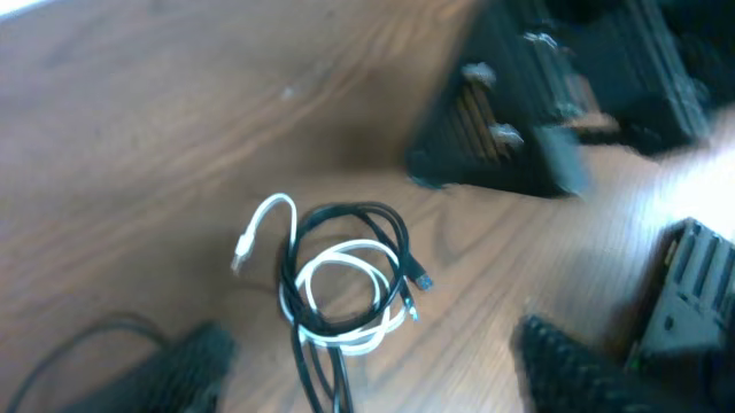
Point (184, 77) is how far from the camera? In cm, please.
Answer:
Approx. 41.8 cm.
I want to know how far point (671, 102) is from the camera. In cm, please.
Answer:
Approx. 9.7 cm.
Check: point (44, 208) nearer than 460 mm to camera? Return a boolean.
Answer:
True
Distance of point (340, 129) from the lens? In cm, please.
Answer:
Approx. 41.4 cm.
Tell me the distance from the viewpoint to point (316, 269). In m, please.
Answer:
Approx. 0.335 m.
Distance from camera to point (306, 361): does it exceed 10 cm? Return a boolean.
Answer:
True
